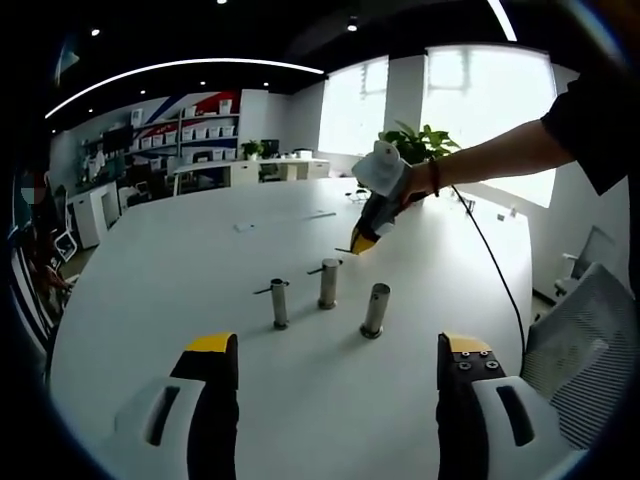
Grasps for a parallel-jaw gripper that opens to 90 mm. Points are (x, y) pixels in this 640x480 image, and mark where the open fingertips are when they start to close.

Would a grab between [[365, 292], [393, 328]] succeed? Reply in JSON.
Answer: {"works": true}

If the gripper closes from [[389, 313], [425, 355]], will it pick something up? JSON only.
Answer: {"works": false, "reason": "finger_hits_object"}

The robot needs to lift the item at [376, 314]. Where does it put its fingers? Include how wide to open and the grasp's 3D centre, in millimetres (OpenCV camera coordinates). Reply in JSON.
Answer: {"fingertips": [[356, 319], [395, 303]], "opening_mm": 56, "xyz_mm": [49, 73, 220]}

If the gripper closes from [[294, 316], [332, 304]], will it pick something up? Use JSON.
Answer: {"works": false, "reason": "misses"}

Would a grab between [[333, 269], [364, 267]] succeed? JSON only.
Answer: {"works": false, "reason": "misses"}

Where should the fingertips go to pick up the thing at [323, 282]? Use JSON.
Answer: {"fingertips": [[312, 281], [344, 284]]}

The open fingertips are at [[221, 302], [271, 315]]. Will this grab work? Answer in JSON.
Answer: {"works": false, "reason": "slips"}

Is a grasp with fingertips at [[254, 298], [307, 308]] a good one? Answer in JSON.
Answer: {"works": true}

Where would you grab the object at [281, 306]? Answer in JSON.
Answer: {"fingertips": [[269, 297], [288, 312]]}

